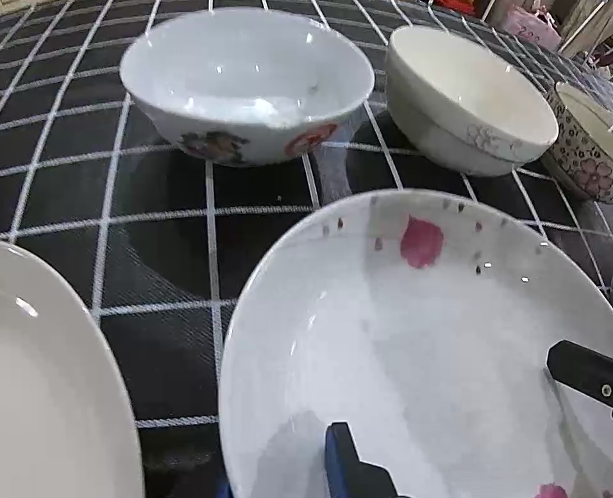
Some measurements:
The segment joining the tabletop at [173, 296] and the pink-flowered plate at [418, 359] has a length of 0.10 m.
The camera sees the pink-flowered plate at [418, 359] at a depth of 0.14 m.
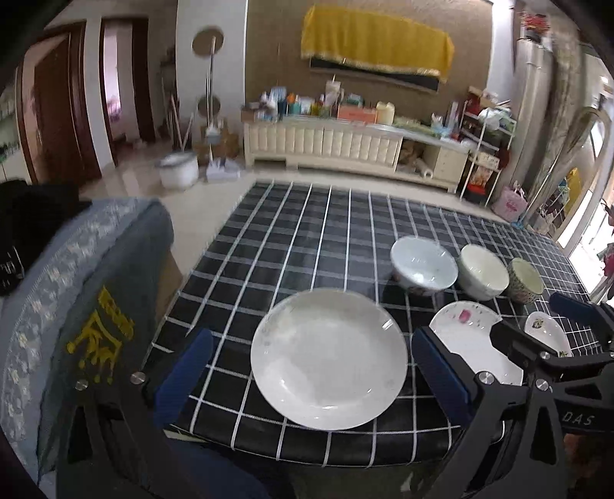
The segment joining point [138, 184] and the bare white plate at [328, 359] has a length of 2.07 m.
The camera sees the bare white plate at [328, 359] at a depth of 0.26 m.
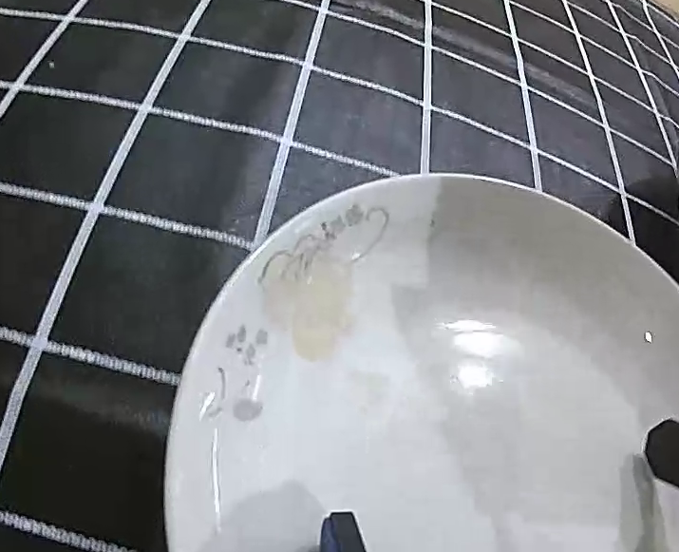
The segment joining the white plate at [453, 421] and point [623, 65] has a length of 0.30 m.
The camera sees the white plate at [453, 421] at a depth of 0.15 m.
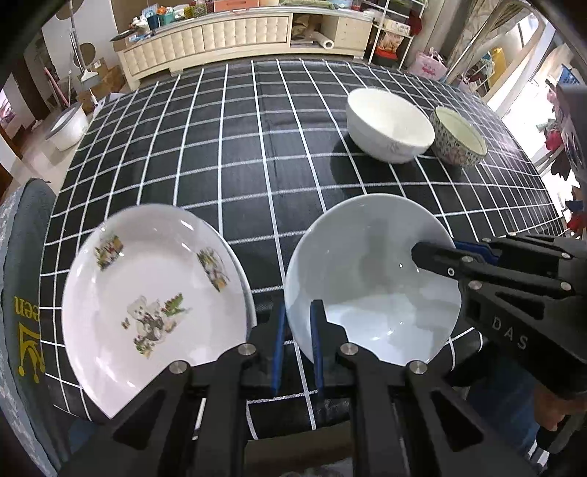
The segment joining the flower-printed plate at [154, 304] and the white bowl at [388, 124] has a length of 0.33 m.
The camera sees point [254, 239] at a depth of 0.20 m.
